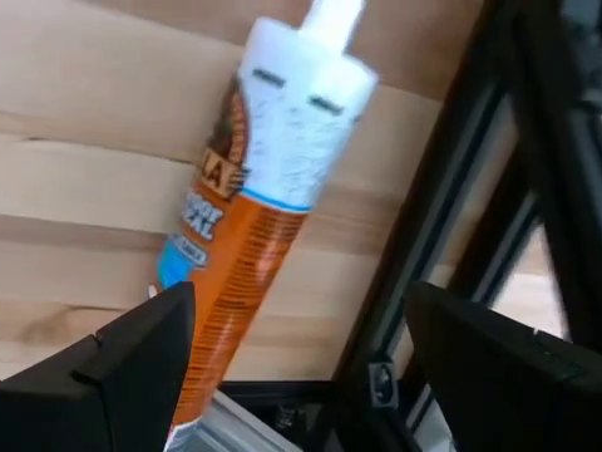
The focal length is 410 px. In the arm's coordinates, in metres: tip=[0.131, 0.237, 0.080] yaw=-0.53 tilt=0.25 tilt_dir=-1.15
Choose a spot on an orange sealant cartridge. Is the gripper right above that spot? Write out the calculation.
Orange sealant cartridge: pixel (262, 215)
Going straight down, the gripper lands at: (274, 222)
Offset right in the image ≈ -0.004 m
Offset up in the image ≈ 0.002 m
Image right, in the arm's axes = (cos(yaw), sin(yaw)) = (cos(-0.53), sin(-0.53)) = (0.863, -0.506)
Image up, in the arm's axes = (-sin(yaw), cos(yaw)) = (0.506, 0.863)
Move = offset right · image right + offset up · image up = -0.004 · (0.863, -0.506) + 0.002 · (0.506, 0.863) = (-0.002, 0.004) m
Target = tip + move = (0.131, 0.237) + (-0.002, 0.004) = (0.129, 0.241) m
Distance to move = √((-0.002)² + 0.004²) = 0.004 m
Lined up (within 0.02 m)? 0.004 < 0.02, so yes
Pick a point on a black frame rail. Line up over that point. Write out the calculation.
Black frame rail: pixel (512, 216)
Going straight down, the gripper lands at: (274, 222)
Offset right in the image ≈ 0.137 m
Offset up in the image ≈ -0.030 m
Image right, in the arm's axes = (cos(yaw), sin(yaw)) = (cos(-0.53), sin(-0.53)) = (0.863, -0.506)
Image up, in the arm's axes = (-sin(yaw), cos(yaw)) = (0.506, 0.863)
Move = offset right · image right + offset up · image up = 0.137 · (0.863, -0.506) + (-0.030) · (0.506, 0.863) = (0.103, -0.095) m
Target = tip + move = (0.131, 0.237) + (0.103, -0.095) = (0.234, 0.142) m
Distance to move = √(0.103² + (-0.095)²) = 0.140 m
Already lined up (within 0.02 m)? 0.140 ≥ 0.02, so no
